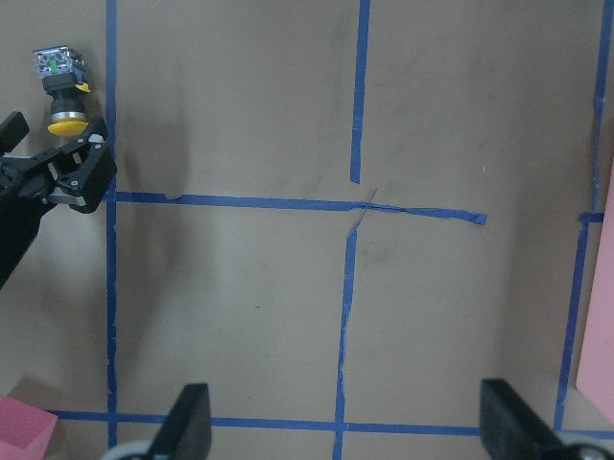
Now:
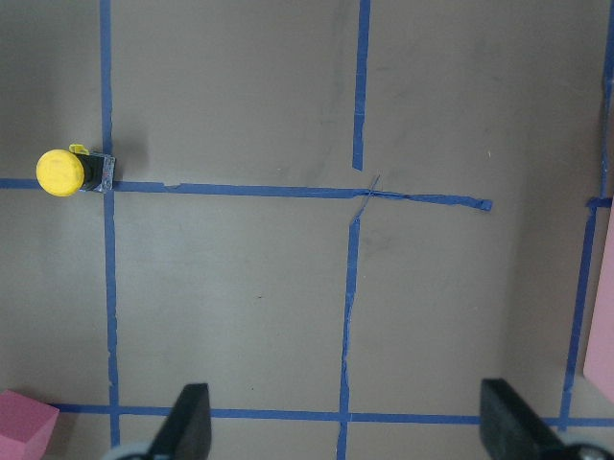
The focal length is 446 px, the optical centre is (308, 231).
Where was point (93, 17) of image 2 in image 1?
[99, 32]
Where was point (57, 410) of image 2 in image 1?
[55, 417]
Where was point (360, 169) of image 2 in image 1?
[357, 182]
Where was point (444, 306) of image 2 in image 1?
[439, 317]
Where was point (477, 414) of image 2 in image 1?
[475, 422]
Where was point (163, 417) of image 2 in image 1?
[161, 422]
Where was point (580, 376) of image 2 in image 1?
[573, 389]
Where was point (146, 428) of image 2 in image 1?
[144, 433]
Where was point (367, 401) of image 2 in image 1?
[363, 411]
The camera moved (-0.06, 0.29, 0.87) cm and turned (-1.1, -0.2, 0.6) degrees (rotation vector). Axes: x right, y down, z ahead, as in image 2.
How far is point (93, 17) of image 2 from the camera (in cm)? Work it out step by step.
Same point in image 1: (99, 32)
Lens distortion: small
Without the rotation = (99, 32) rotated by (1.1, 0.2, -0.6) degrees = (97, 24)
Shift in y = 24 - 17 = 7 px, too small to triangulate
Depth by eye ~ 41.3 cm
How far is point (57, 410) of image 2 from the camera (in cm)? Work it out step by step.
Same point in image 1: (55, 417)
Lens distortion: small
Without the rotation = (55, 417) rotated by (1.1, 0.2, -0.6) degrees = (61, 409)
Shift in x = 61 - 57 = 4 px, too small to triangulate
Depth by eye ~ 46.6 cm
